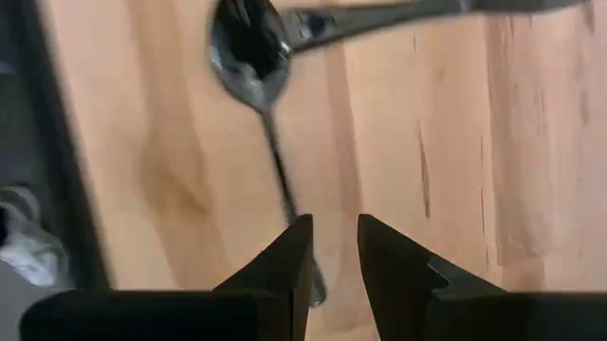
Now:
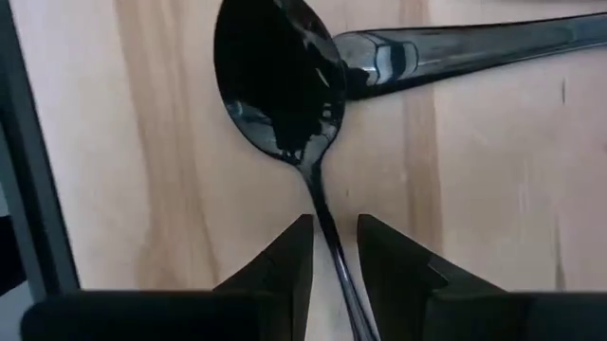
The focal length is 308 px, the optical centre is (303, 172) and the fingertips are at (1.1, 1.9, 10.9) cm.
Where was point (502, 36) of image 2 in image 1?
[377, 12]
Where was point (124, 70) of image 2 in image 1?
[132, 30]
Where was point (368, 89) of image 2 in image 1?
[300, 45]
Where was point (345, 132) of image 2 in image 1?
[290, 78]
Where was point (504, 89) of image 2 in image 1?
[382, 45]
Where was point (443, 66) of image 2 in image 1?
[345, 30]
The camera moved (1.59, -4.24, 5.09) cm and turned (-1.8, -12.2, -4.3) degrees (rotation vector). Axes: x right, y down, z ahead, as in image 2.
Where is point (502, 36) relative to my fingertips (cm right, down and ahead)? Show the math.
Match in image 1: (377, 12)
Lens distortion: small
With the camera's turn undone = (377, 12) rotated by (1.8, 12.2, 4.3) degrees = (467, -6)
Disparity in y = -6 - 36 = -42 px
Pixels from centre = -6 - 172 = -178 px
Depth = (focal length * move down - pixels from centre * move ahead) / disparity = (308 * (-4.24) - (-178) * 5.09) / (-42) = (-1305.92 - (-906.02)) / (-42) = -399.9 / (-42) = 9.5 cm
Right of the camera = (x - centre x) * depth / focal length = (502 - 303) * 9.5 / 308 = 6.1 cm
Down from the camera = (y - centre y) * depth / focal length = (36 - 172) * 9.5 / 308 = -4.2 cm
From the fingertips = (right, down, depth) - fingertips = (6.1, -4.2, 9.5) - (1.1, 1.9, 10.9) = (5.0, -6.1, -1.4) cm
Between the fingers? no
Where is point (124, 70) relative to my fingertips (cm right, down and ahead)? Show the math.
Match in image 1: (132, 30)
Lens distortion: small
With the camera's turn undone = (132, 30) rotated by (1.8, 12.2, 4.3) degrees = (218, 21)
Disparity in x = 218 - 124 = 94 px
Pixels from centre = 218 - 303 = -85 px
Depth = (focal length * move right - pixels from centre * move ahead) / disparity = (308 * 1.59 - (-85) * 5.09) / 94 = (489.72 - (-432.65)) / 94 = 922.37 / 94 = 9.8 cm
Right of the camera = (x - centre x) * depth / focal length = (124 - 303) * 9.8 / 308 = -5.7 cm
Down from the camera = (y - centre y) * depth / focal length = (70 - 172) * 9.8 / 308 = -3.2 cm
From the fingertips = (right, down, depth) - fingertips = (-5.7, -3.2, 9.8) - (1.1, 1.9, 10.9) = (-6.8, -5.1, -1.1) cm
Between the fingers? no
